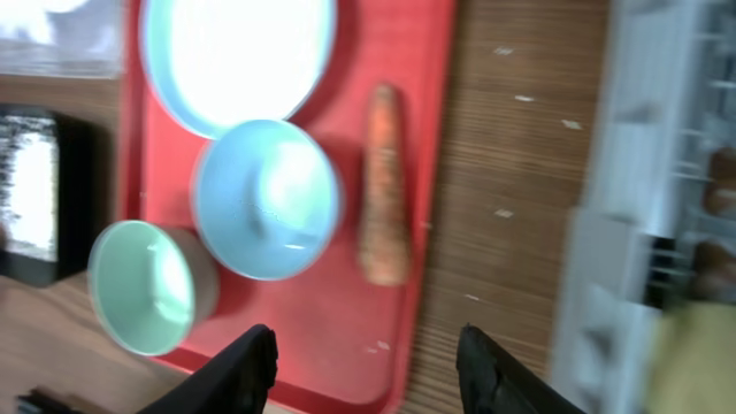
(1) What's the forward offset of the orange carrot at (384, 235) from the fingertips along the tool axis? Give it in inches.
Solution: The orange carrot at (384, 235) is 6.1 inches ahead.
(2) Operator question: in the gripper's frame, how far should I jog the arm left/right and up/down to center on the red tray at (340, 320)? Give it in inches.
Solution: To line the gripper up with the red tray at (340, 320) in its own frame, it should move 0.8 inches left and 5.6 inches down.
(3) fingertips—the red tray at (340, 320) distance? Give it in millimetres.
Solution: I estimate 222 millimetres.
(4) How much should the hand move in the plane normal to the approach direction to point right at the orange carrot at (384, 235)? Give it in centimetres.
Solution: It's 1.3 centimetres right and 5.4 centimetres down in the gripper's frame.
